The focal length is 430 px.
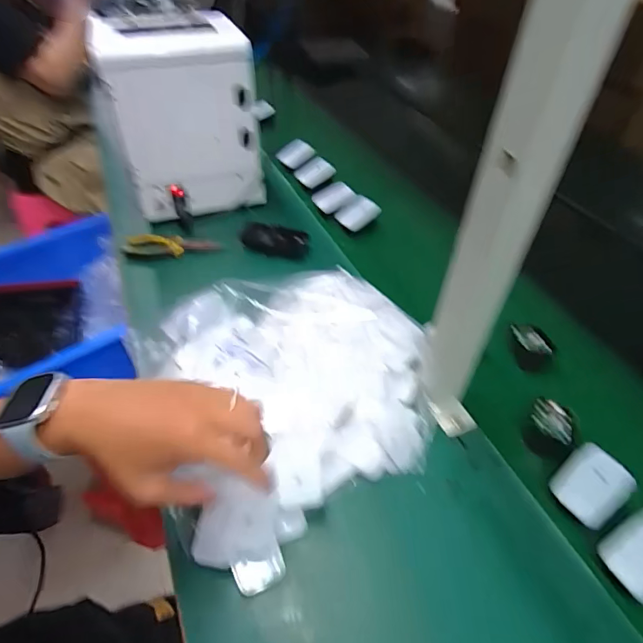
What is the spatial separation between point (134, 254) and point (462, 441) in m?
0.567

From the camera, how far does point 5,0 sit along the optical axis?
3.745 ft

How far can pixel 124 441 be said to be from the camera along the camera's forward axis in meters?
0.313

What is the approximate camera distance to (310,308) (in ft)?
1.725

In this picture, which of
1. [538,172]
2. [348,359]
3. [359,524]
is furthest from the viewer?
[348,359]

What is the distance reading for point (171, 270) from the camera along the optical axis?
2.333 feet

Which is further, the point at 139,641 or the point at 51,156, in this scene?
the point at 51,156

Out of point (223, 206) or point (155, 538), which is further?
point (155, 538)

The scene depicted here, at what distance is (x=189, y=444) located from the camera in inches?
12.35

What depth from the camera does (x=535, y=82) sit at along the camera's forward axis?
0.281 m

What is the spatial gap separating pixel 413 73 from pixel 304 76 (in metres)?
0.533

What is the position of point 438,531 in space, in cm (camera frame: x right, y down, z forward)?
(11.1, 20.0, 41.1)

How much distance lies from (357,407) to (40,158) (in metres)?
1.310

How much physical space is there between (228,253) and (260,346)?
0.263m

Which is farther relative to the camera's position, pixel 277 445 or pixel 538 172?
pixel 277 445

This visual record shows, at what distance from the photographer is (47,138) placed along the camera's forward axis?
1241 millimetres

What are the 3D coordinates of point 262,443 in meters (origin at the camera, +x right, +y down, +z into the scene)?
(-0.047, 0.096, 0.341)

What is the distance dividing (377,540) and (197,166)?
0.642 meters

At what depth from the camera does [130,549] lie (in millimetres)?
1022

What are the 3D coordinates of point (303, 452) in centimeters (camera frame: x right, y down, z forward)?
(-1.7, 12.9, 42.5)

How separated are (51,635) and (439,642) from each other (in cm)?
38.1

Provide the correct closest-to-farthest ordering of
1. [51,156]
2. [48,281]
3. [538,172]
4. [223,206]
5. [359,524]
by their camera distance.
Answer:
[538,172] → [359,524] → [223,206] → [48,281] → [51,156]

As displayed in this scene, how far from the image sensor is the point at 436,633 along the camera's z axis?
0.361 m
